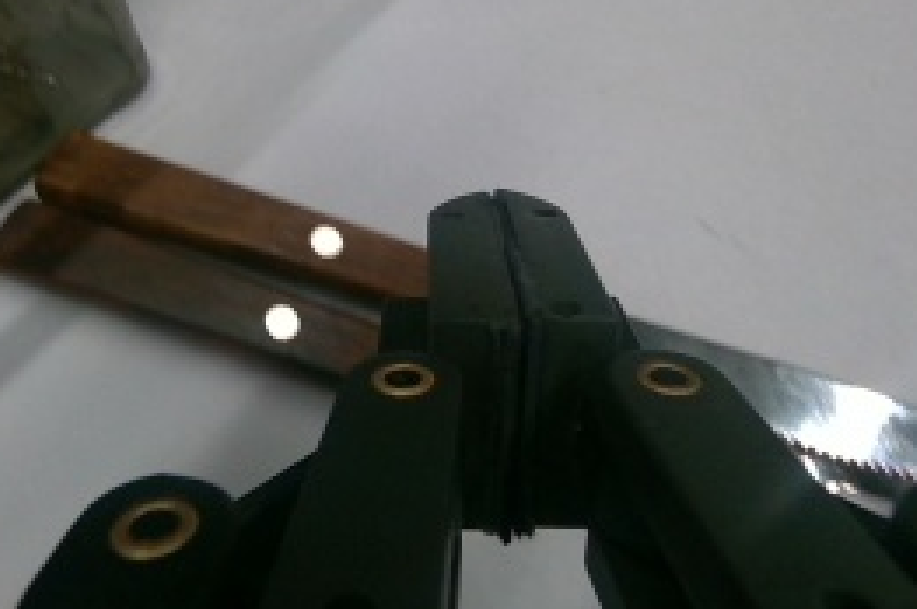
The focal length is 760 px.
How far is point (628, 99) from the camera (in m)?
0.180
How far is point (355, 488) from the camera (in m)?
0.057
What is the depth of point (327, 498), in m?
0.055
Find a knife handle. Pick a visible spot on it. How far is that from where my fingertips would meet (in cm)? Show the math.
Where the fingertips would meet: at (492, 249), depth: about 11.2 cm
Knife handle: at (148, 197), depth: about 14.9 cm
Forward = object depth - fingertip depth = 14.9 - 11.2 = 3.7 cm
Right of the fingertips: about -6.4 cm
Down from the fingertips: about -0.8 cm
Total distance = sqrt(forward^2 + right^2 + down^2) = sqrt(3.7^2 + (-6.4)^2 + (-0.8)^2) = 7.4 cm
